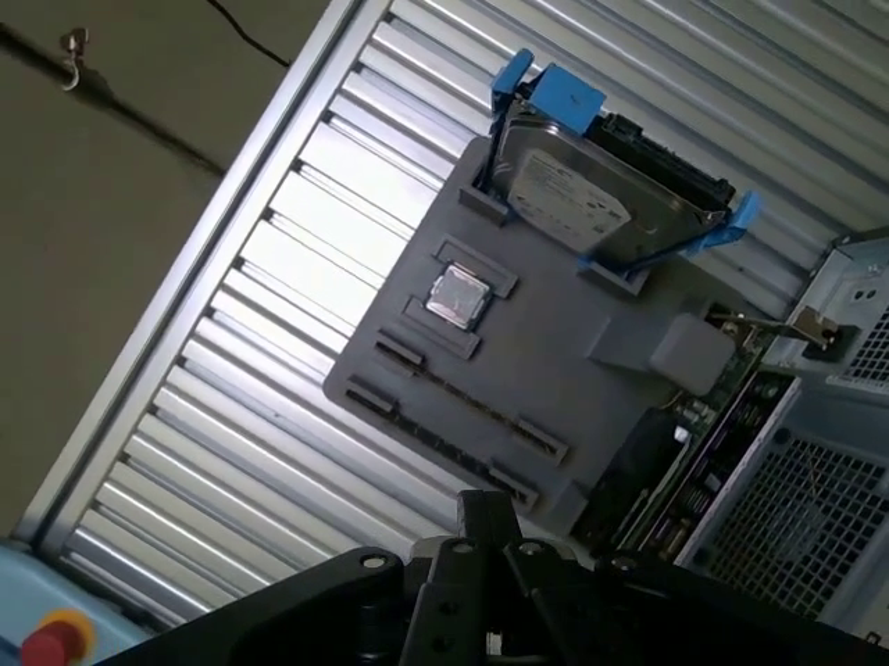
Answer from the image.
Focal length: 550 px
Measured from the camera's view, what's the offset of the small silver chip @ (459, 294) from the grey parts holder @ (467, 361) in left/right, up/down and forward/back?
6 millimeters left, 44 millimeters up, 12 millimeters back
Is the small silver chip under 18 millimeters wide?
no
